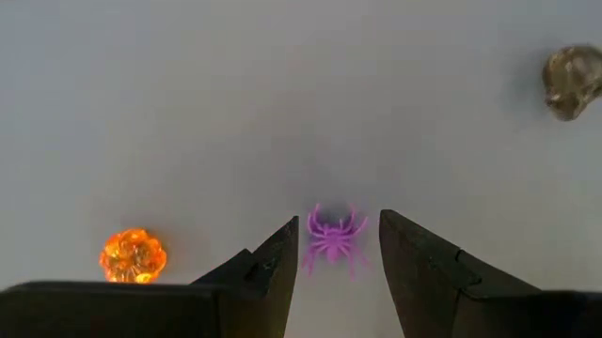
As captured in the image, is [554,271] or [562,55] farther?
[554,271]

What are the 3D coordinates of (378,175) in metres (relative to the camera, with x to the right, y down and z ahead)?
(0.030, 0.001, 0.123)

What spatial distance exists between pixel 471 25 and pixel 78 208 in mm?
170

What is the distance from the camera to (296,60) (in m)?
0.114

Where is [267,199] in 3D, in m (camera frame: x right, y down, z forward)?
(-0.015, 0.011, 0.124)

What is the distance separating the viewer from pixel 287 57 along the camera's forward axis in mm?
114

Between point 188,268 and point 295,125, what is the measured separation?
75 mm

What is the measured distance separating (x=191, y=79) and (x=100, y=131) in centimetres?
4.1

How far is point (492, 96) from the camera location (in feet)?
0.388

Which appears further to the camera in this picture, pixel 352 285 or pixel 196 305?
pixel 352 285

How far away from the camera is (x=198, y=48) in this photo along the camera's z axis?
112 millimetres

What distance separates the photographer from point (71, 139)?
0.384ft

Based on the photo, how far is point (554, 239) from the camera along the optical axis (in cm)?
13.0

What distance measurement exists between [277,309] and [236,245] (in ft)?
0.193

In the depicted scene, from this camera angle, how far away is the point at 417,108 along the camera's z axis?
118mm

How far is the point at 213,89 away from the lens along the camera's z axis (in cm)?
11.5

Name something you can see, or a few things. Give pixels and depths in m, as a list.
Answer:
- skull (573, 81): 0.108 m
- purple spider (331, 238): 0.127 m
